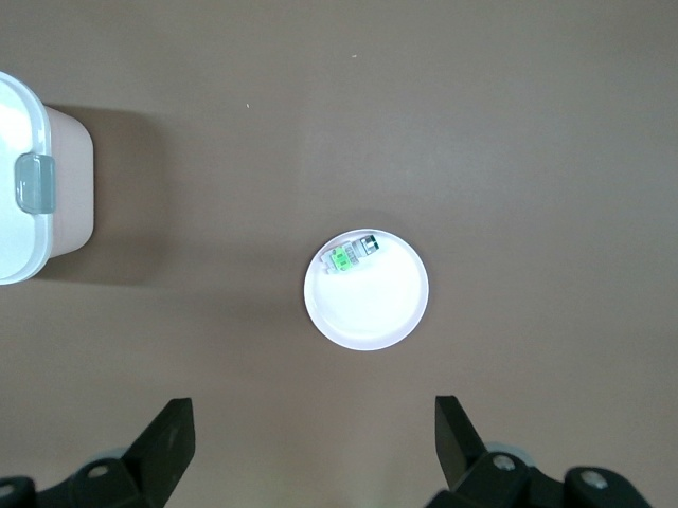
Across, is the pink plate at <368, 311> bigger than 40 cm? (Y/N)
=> N
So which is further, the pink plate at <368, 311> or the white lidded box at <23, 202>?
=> The pink plate
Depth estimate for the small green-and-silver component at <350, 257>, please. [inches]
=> Approximately 23.2 in
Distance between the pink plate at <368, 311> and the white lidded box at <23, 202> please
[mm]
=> Approximately 455 mm
